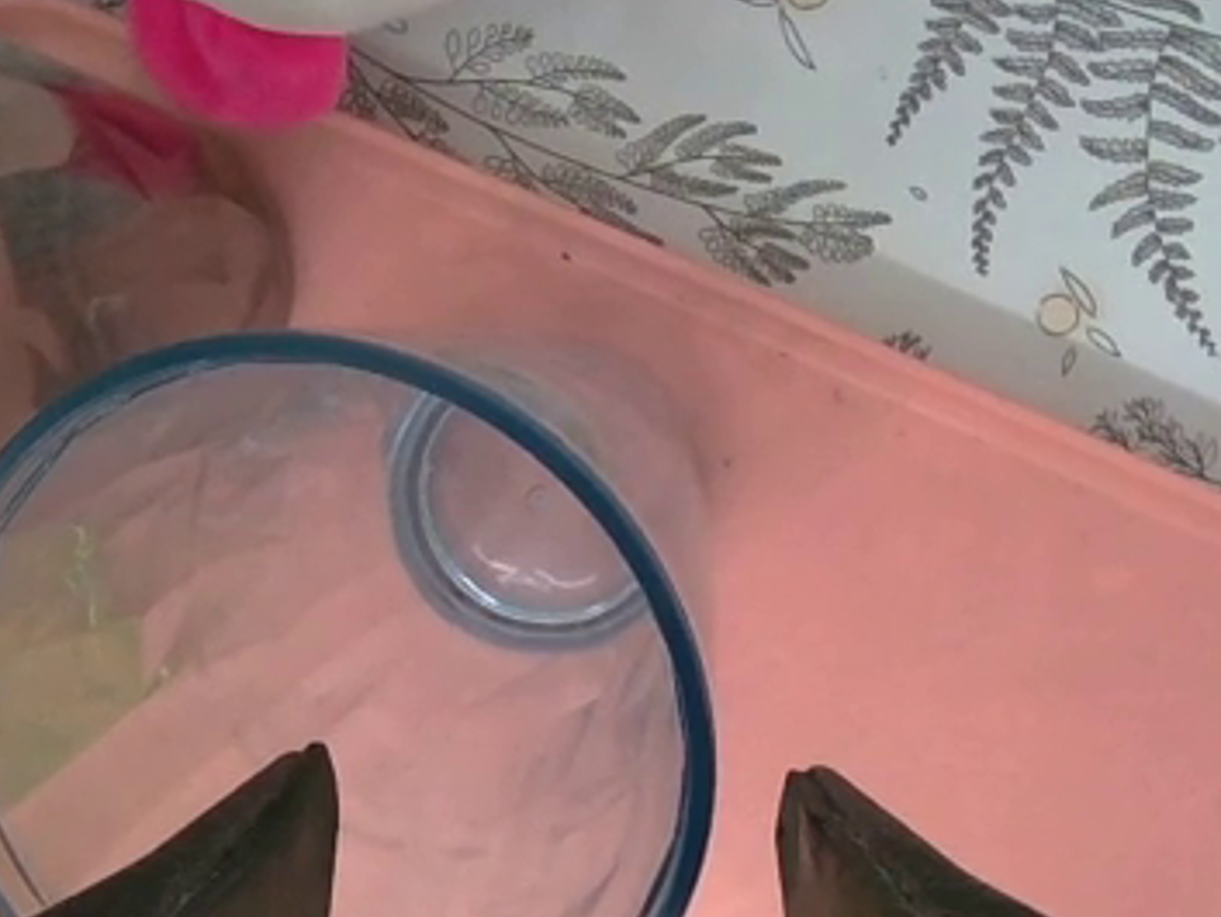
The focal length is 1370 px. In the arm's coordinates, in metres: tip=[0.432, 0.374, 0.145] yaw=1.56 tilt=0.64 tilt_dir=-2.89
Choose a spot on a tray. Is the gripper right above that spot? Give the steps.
Tray: pixel (1118, 794)
Spot straight below the gripper: (682, 556)
Offset right in the image ≈ 0.086 m
Offset up in the image ≈ -0.045 m
Image right, in the arm's axes = (cos(yaw), sin(yaw)) = (cos(1.56), sin(1.56)) = (0.011, 1.000)
Image up, in the arm's axes = (-sin(yaw), cos(yaw)) = (-1.000, 0.011)
Move = offset right × image right + offset up × image up = 0.086 × (0.011, 1.000) + (-0.045) × (-1.000, 0.011) = (0.046, 0.086) m
Target = tip + move = (0.432, 0.374) + (0.046, 0.086) = (0.478, 0.460) m
Length of the move = √(0.046² + 0.086²) = 0.098 m
Lined up (within 0.02 m)? 0.098 ≥ 0.02, so no
